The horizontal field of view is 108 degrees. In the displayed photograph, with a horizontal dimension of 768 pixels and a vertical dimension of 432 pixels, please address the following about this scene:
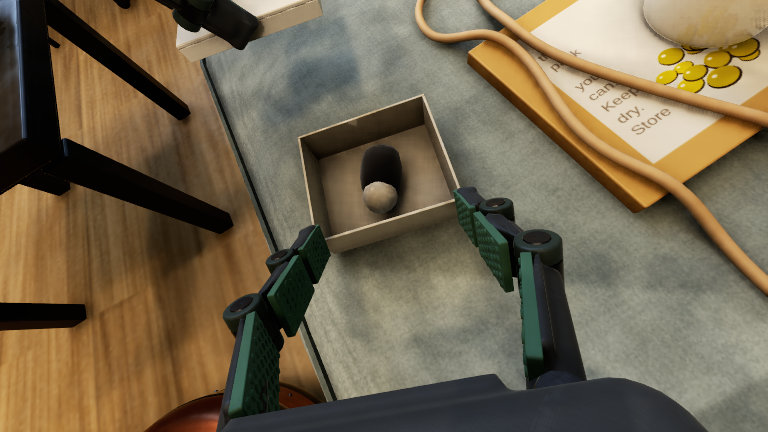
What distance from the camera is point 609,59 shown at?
0.229 metres

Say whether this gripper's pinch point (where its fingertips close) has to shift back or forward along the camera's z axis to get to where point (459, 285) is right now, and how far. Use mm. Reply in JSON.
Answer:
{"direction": "forward", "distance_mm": 39}

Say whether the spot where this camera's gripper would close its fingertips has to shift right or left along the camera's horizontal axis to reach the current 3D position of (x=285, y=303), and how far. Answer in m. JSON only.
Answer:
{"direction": "left", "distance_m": 0.046}

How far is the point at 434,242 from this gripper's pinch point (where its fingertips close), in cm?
6.5

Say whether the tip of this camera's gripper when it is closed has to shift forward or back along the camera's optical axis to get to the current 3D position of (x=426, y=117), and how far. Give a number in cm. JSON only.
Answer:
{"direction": "forward", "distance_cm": 6.3}

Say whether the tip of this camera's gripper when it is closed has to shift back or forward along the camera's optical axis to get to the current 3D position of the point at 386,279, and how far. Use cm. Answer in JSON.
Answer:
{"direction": "forward", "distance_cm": 5.3}

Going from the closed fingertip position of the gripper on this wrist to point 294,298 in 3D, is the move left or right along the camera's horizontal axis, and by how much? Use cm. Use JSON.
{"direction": "left", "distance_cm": 4.5}

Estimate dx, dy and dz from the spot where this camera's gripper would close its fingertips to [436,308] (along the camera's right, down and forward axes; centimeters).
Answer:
(3.6, 5.7, 3.8)

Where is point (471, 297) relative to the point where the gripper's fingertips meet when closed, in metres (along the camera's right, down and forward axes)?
(0.061, 0.048, 0.035)

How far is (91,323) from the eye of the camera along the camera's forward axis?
814 mm

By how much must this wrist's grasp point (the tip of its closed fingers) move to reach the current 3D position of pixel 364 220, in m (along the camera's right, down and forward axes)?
(-0.019, -0.008, 0.067)

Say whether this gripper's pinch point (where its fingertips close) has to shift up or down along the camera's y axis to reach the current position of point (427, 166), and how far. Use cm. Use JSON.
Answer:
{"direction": "up", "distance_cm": 5.4}

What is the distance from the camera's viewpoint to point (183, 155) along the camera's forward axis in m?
0.955

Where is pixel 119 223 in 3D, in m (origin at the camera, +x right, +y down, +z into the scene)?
(-0.857, 0.024, 0.913)

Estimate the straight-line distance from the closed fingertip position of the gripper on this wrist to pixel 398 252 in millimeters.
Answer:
60

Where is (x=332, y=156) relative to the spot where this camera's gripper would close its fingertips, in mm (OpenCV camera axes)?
(-51, -67, 93)

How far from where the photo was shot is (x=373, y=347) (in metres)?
0.211

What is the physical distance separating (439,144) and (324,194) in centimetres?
10.9

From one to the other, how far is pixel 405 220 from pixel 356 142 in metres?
0.097

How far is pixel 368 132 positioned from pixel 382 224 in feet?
0.309
